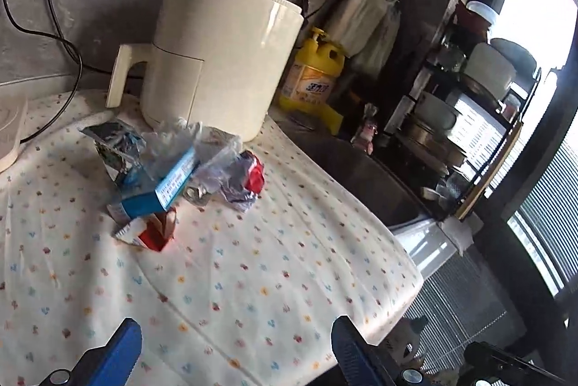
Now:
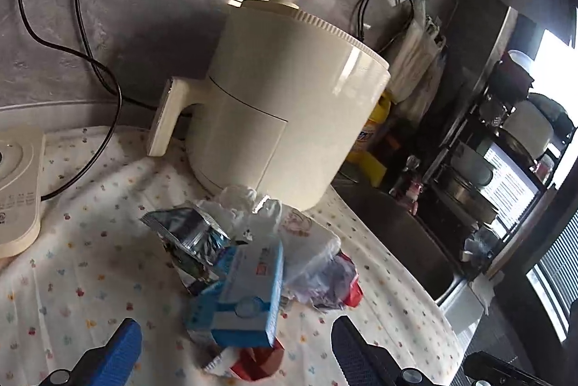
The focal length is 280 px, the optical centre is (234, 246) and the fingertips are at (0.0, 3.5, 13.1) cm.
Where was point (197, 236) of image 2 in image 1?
[118, 138]
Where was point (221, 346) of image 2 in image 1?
[131, 217]
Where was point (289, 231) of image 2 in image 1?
[207, 143]
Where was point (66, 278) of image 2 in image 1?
[31, 185]
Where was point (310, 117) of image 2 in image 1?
[232, 60]
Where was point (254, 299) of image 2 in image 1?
[156, 177]
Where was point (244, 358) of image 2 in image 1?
[151, 229]
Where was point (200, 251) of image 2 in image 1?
[120, 149]
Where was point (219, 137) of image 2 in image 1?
[158, 84]
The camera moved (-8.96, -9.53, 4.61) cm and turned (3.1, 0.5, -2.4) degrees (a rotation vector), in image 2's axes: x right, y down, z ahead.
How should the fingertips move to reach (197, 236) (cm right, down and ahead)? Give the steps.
Match in image 1: (118, 138)
Lens distortion: too large to triangulate
Depth by eye ~ 21.3 cm
Right of the camera = (x - centre x) * depth / focal length = (197 - 234) * 21.3 / 280 = -2.8 cm
Down from the camera = (y - centre y) * depth / focal length = (236 - 246) * 21.3 / 280 = -0.8 cm
Offset = (right, down, depth) - fingertips = (-2.8, -0.8, 21.3) - (0.0, 3.5, 13.1) = (-2.8, -4.3, 8.2) cm
Between the fingers? no
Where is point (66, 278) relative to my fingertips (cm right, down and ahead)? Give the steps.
Match in image 1: (31, 185)
Lens distortion: too large to triangulate
Depth by eye ~ 21.5 cm
Right of the camera ~ -14.9 cm
Down from the camera ~ 2.8 cm
Offset = (right, down, depth) - fingertips = (-14.9, 2.8, 21.5) - (0.0, 3.5, 13.1) = (-14.9, -0.7, 8.4) cm
Between the fingers? no
